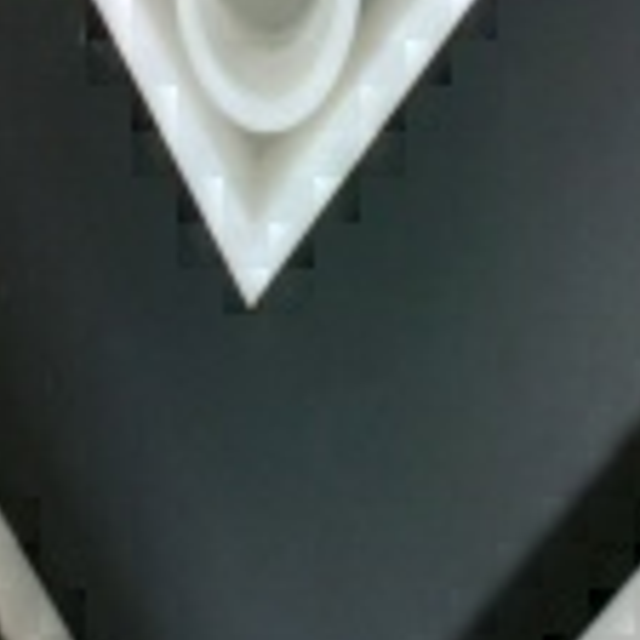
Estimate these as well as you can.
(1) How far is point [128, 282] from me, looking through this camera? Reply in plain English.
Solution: The depth is 192 millimeters.
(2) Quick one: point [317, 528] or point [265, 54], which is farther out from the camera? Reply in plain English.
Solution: Point [317, 528] sits farther back.
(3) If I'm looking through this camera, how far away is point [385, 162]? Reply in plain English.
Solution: Close to 189 millimeters.
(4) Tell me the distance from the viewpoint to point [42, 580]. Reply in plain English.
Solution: 203 millimeters.
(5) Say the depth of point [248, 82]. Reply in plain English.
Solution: Roughly 157 millimeters from the viewpoint.
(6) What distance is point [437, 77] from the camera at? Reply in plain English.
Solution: I'd say 185 millimeters.
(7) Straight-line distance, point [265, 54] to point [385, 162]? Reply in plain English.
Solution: Roughly 34 millimeters.
